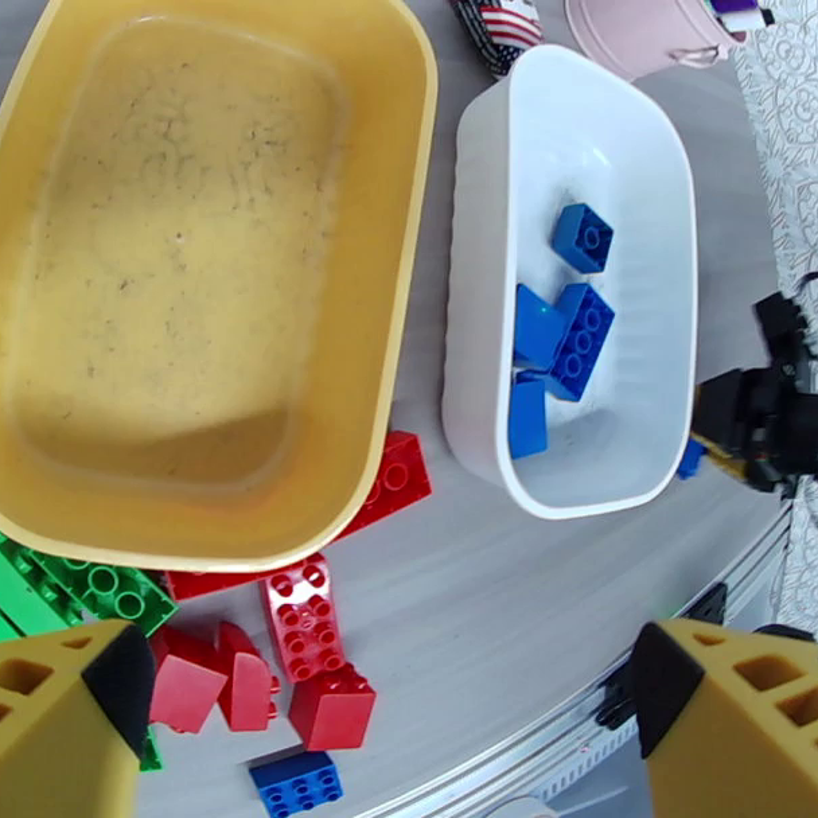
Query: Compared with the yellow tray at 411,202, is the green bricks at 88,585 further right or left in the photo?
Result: left
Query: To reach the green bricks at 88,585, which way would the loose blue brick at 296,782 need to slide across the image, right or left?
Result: left
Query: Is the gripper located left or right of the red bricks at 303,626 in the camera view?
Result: right
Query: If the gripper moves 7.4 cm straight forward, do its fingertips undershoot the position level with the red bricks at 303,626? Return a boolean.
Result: true
